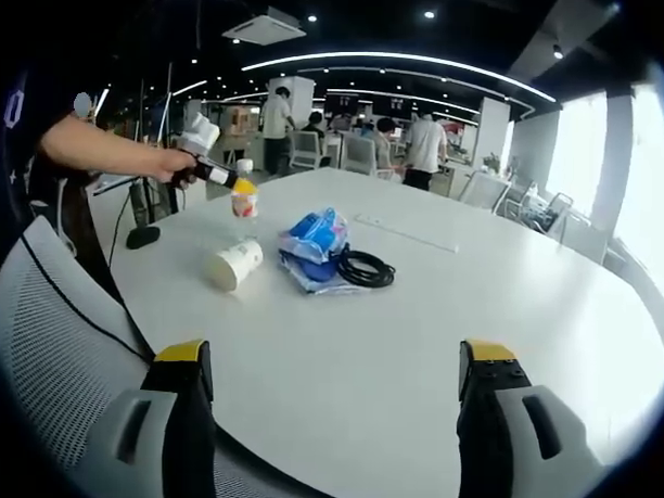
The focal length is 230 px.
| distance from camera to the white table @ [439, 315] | 33.9 centimetres. |
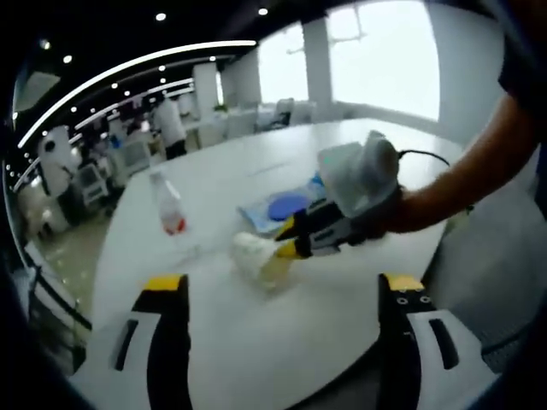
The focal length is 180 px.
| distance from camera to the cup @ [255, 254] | 23.6 centimetres. |
